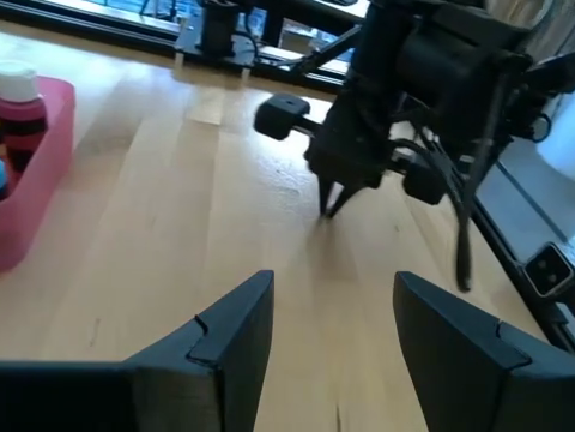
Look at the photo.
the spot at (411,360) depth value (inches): 3.6
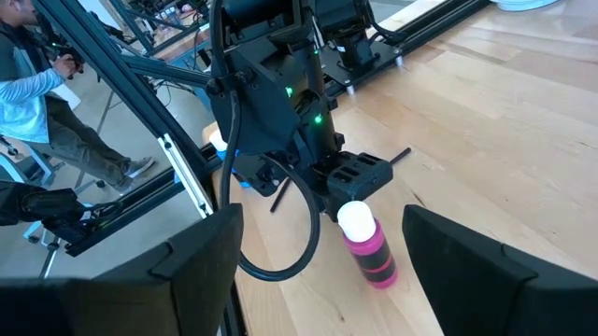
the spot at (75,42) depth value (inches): 15.5
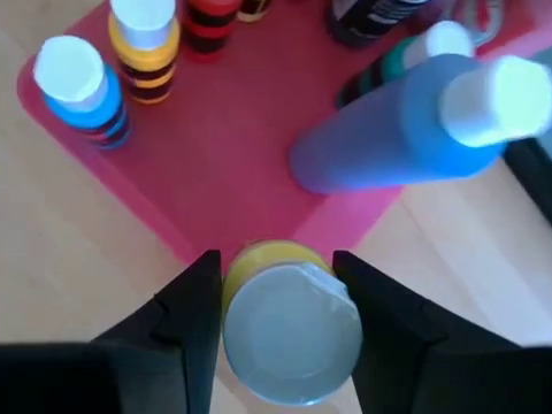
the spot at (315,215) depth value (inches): 11.1
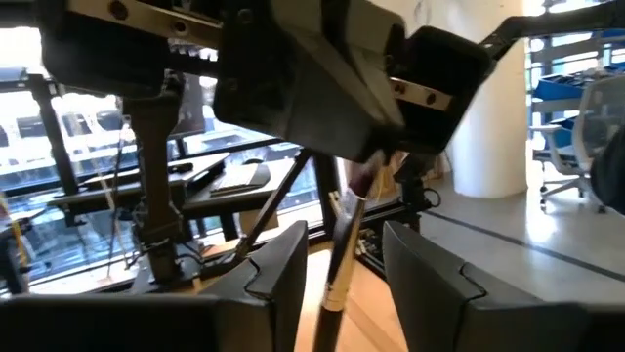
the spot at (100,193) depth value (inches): 39.7
